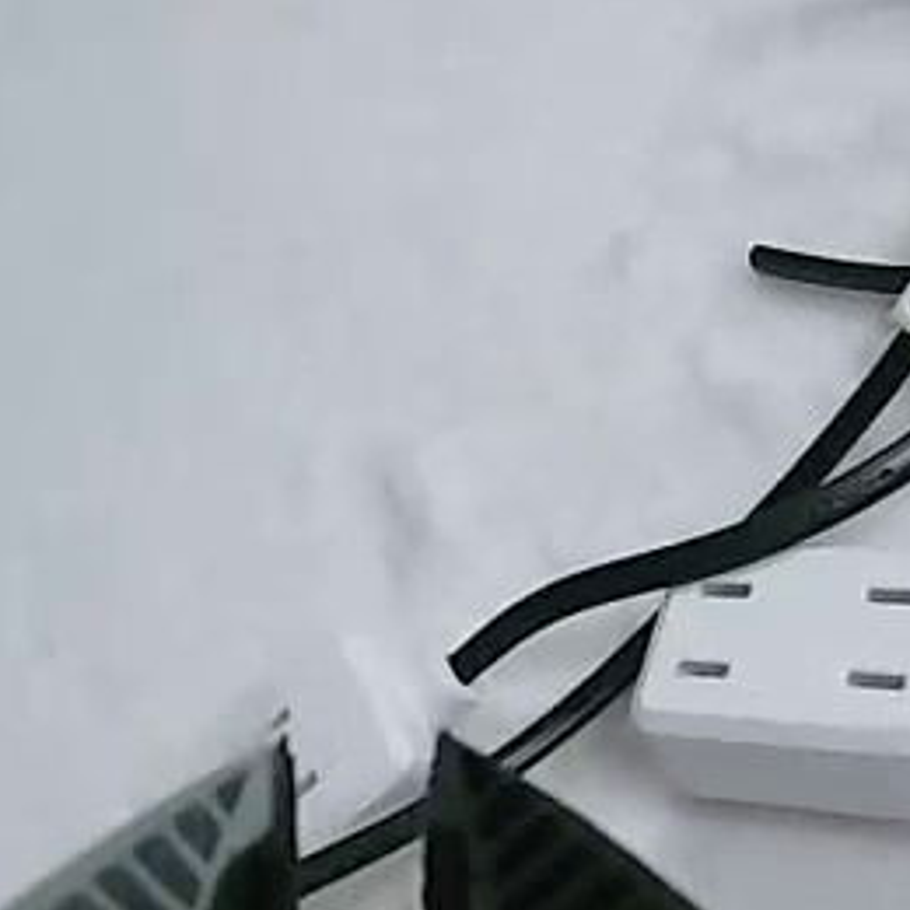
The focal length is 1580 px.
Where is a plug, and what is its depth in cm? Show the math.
Position in the image: (824, 680)
Edges: (875, 818), (892, 553)
Size in pixels = sqrt((892 - 875)^2 + (818 - 553)^2) = 266 px
Physical size ≈ 3.2 cm
Depth = focal length * physical size / size in pixels = 1580 * 3.2 / 266 = 19.0 cm
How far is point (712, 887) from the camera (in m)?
0.21
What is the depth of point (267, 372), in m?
0.28
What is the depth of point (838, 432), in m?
0.21
